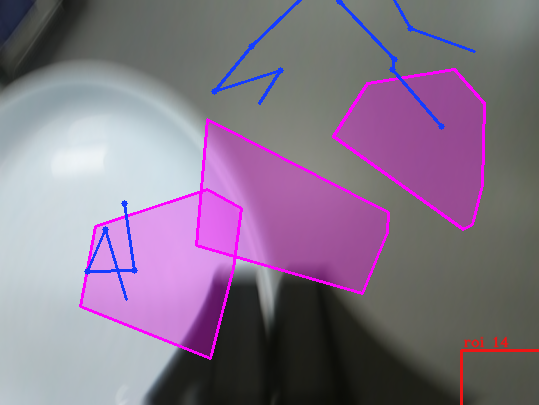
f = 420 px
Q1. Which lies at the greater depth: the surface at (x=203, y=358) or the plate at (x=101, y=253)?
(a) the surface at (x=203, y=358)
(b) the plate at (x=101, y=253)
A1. b

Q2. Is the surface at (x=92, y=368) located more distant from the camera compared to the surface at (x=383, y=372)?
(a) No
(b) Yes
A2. b

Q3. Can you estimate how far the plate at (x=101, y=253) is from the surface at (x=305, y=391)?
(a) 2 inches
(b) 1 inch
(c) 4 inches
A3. c

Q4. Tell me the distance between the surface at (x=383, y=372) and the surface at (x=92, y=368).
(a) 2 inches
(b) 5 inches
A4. b

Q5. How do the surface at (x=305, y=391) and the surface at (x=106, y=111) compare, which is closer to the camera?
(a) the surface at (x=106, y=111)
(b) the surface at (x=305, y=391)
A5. b

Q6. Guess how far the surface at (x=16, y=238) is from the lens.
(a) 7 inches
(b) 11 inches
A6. a

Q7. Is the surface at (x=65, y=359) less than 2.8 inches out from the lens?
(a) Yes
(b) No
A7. b

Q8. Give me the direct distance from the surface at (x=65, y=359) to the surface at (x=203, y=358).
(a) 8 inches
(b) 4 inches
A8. b

